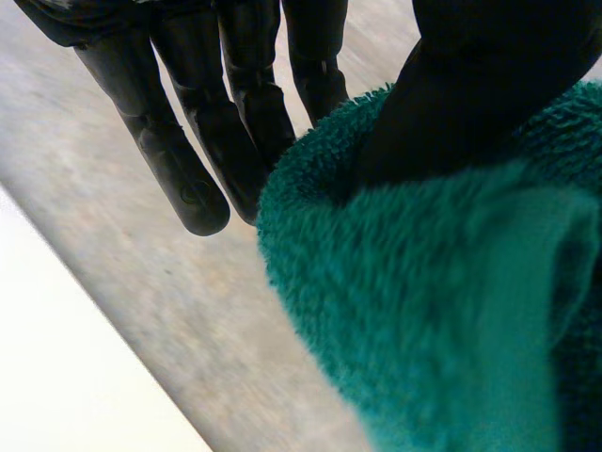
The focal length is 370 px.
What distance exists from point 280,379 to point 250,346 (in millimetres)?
69

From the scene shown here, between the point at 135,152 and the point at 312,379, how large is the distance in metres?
0.464

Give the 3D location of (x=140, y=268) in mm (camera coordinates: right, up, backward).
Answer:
(-262, -65, -598)

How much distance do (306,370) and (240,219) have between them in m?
0.256

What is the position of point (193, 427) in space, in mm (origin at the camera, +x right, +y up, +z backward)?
(-168, -308, -568)

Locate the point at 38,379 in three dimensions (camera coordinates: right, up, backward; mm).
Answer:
(-404, -230, -560)

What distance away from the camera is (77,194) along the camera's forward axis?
2.008 ft

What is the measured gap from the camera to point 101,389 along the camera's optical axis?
554 mm

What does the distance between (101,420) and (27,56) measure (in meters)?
0.616

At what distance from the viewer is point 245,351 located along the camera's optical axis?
0.578 meters

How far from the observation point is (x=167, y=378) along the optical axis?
0.587 meters

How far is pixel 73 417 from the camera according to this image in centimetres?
55.2

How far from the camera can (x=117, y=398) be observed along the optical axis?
548 millimetres

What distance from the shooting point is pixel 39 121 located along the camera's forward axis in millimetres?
624

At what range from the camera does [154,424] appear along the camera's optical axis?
1.770ft

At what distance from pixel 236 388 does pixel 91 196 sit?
39.3cm

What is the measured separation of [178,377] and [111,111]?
451mm

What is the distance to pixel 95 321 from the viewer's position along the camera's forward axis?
22.52 inches
